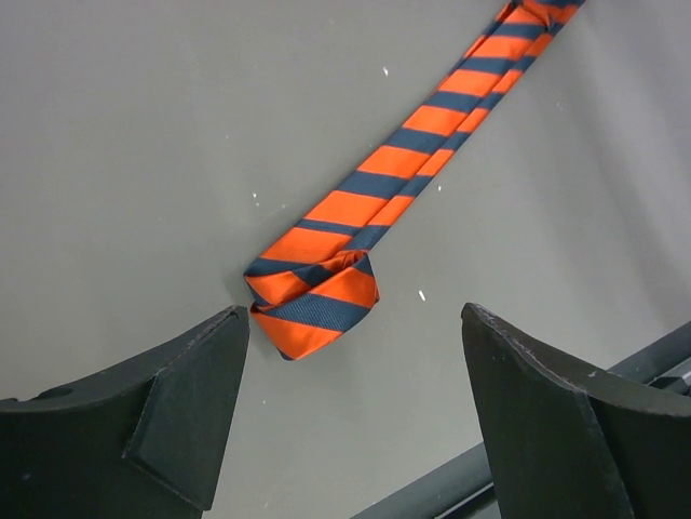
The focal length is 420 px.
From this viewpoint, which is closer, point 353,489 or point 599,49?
point 353,489

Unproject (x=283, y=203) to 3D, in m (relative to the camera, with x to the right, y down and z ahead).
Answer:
(-0.048, -0.040, 0.299)

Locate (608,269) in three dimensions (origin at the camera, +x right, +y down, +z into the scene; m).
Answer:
(0.240, 0.009, 0.389)

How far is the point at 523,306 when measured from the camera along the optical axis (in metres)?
0.350

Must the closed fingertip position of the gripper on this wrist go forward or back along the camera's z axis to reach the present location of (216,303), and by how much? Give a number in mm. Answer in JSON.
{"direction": "forward", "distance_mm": 123}

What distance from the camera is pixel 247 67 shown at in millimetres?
309

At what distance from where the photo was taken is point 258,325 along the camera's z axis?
0.278 metres

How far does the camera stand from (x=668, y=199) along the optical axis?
434mm

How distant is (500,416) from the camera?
10.9 cm

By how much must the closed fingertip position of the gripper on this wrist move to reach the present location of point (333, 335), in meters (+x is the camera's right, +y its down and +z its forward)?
(-0.012, 0.026, 0.101)

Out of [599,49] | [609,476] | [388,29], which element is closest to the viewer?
[609,476]

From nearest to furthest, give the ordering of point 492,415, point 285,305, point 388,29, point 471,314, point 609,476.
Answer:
point 609,476 → point 492,415 → point 471,314 → point 285,305 → point 388,29

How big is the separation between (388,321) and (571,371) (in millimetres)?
224

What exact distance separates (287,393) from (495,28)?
1.211ft

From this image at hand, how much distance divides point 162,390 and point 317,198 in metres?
0.235

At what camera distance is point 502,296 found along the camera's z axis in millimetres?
345

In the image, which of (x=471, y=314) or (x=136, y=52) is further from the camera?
(x=136, y=52)

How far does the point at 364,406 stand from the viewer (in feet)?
0.955

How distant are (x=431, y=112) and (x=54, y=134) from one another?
0.269 m

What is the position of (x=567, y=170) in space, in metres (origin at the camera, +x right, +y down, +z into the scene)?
(0.204, -0.085, 0.394)

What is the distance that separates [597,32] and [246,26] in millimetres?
372

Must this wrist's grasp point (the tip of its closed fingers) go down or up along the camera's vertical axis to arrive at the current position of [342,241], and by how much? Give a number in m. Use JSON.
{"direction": "up", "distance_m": 0.032}

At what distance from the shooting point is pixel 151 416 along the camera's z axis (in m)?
0.081

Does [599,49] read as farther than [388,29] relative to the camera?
Yes

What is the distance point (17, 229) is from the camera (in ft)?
0.799

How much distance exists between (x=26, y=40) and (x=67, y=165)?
85mm

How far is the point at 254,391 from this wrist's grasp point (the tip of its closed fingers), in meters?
0.151
